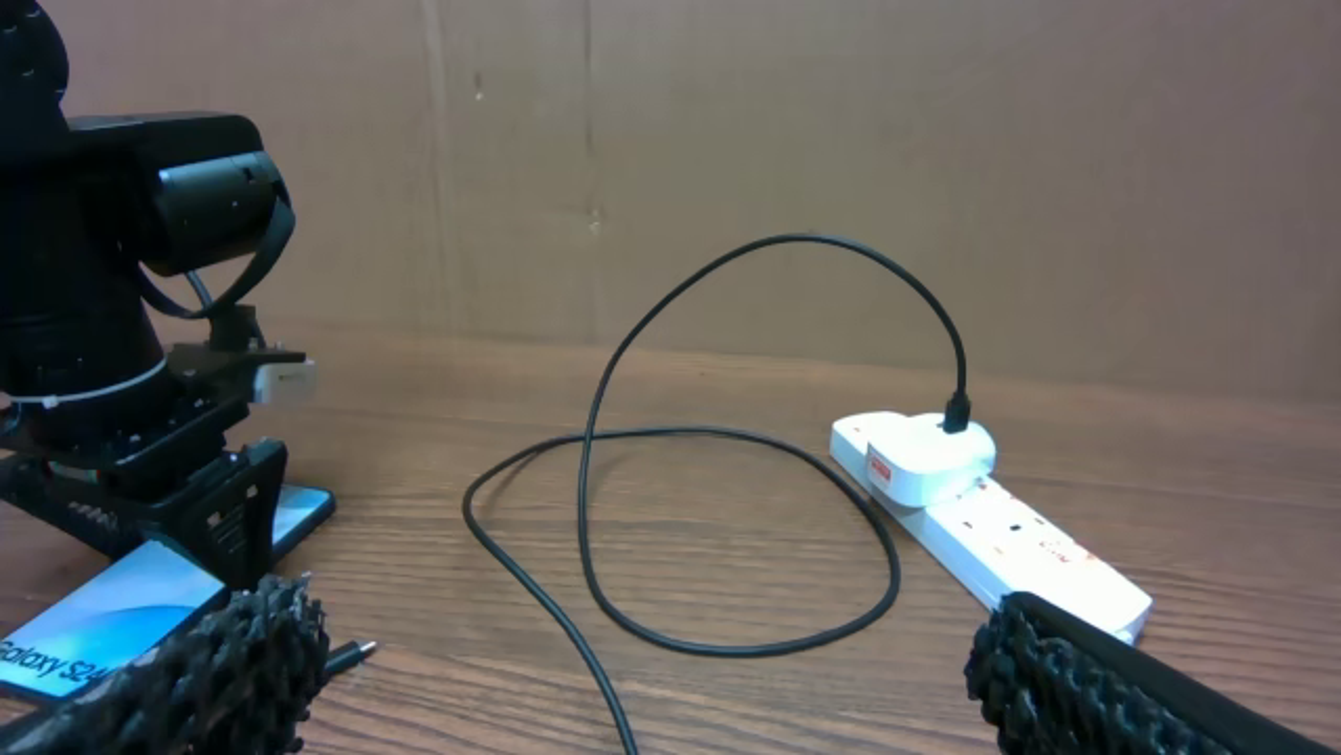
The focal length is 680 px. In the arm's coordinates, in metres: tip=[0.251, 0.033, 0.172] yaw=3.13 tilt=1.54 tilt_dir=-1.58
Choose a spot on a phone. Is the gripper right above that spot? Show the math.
Phone: at (126, 617)
Going straight down, the gripper lands: below the image
Offset right in the image ≈ -0.259 m
Offset up in the image ≈ 0.169 m
Image right, in the arm's axes = (cos(yaw), sin(yaw)) = (cos(3.13), sin(3.13)) = (-1.000, 0.012)
Image up, in the arm's axes = (-sin(yaw), cos(yaw)) = (-0.012, -1.000)
Move = offset right * image right + offset up * image up = -0.259 * (-1.000, 0.012) + 0.169 * (-0.012, -1.000) = (0.257, -0.172) m
Goal = tip + move = (0.251, 0.033) + (0.257, -0.172) = (0.508, -0.139) m
Distance to move = sqrt(0.257^2 + (-0.172)^2) = 0.309 m
Lined up (within 0.02 m)? 0.309 >= 0.02, so no
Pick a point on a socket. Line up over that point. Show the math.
Socket: at (1006, 527)
Going straight down, the gripper lands: below the image
Offset right in the image ≈ 0.183 m
Offset up in the image ≈ 0.220 m
Image right, in the arm's axes = (cos(yaw), sin(yaw)) = (cos(3.13), sin(3.13)) = (-1.000, 0.012)
Image up, in the arm's axes = (-sin(yaw), cos(yaw)) = (-0.012, -1.000)
Move = offset right * image right + offset up * image up = 0.183 * (-1.000, 0.012) + 0.220 * (-0.012, -1.000) = (-0.186, -0.218) m
Goal = tip + move = (0.251, 0.033) + (-0.186, -0.218) = (0.065, -0.185) m
Distance to move = sqrt((-0.186)^2 + (-0.218)^2) = 0.287 m
Lined up to begin with (within 0.02 m)? 0.287 >= 0.02, so no
